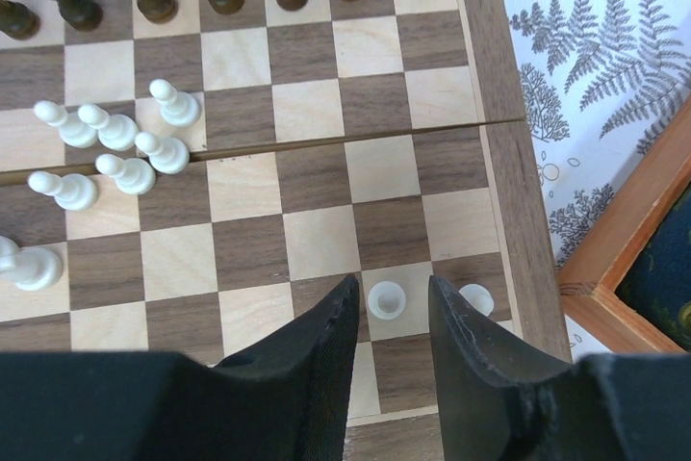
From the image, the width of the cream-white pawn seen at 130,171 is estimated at 14 millimeters.
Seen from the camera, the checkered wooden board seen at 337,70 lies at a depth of 192 millimeters.
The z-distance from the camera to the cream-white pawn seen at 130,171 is 172 millimeters.
